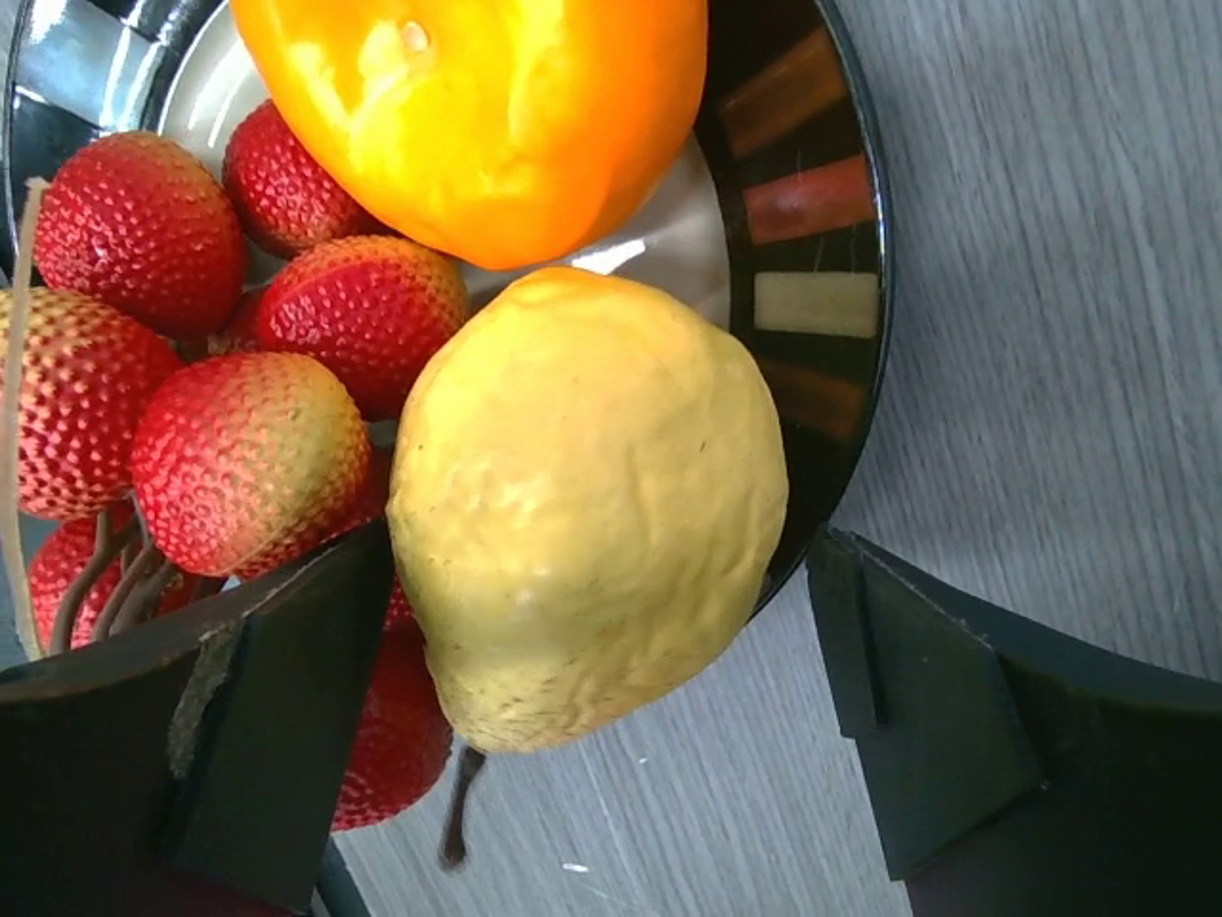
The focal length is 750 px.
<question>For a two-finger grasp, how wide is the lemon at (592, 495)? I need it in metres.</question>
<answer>Best guess: 0.069 m.</answer>
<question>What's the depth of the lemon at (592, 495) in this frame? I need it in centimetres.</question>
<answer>Roughly 11.3 cm.</answer>
